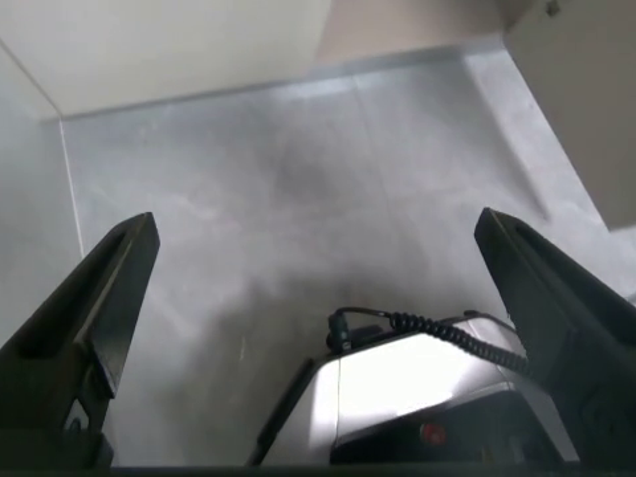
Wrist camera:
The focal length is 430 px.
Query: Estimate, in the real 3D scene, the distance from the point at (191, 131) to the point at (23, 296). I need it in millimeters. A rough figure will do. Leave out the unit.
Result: 428
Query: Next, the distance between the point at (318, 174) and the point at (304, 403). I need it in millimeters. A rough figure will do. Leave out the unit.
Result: 460
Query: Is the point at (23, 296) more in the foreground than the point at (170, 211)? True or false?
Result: true
